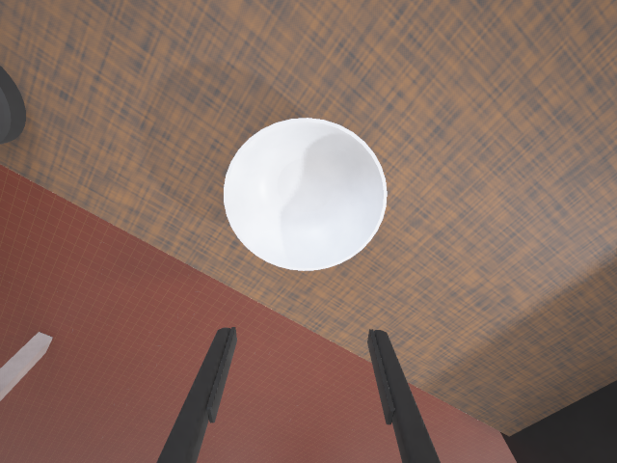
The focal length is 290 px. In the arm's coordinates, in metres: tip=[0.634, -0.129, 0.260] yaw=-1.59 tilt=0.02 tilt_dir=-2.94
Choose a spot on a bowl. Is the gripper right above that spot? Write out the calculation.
Bowl: at (305, 194)
Spot straight below the gripper: (304, 186)
Error right in the picture ≈ 0.001 m
Error up in the picture ≈ -0.009 m
Picture right, in the arm's axes = (cos(yaw), sin(yaw)) = (cos(-1.59), sin(-1.59)) = (-0.019, -1.000)
Picture up, in the arm's axes = (-sin(yaw), cos(yaw)) = (1.000, -0.019)
Move = error right * picture right + error up * picture up = 0.001 * (-0.019, -1.000) + (-0.009) * (1.000, -0.019) = (-0.009, -0.001) m
New position = tip + move = (0.634, -0.129) + (-0.009, -0.001) = (0.625, -0.130) m
Length of the move = sqrt((-0.009)^2 + (-0.001)^2) = 0.009 m
Lined up (within 0.02 m)? 0.009 < 0.02, so yes
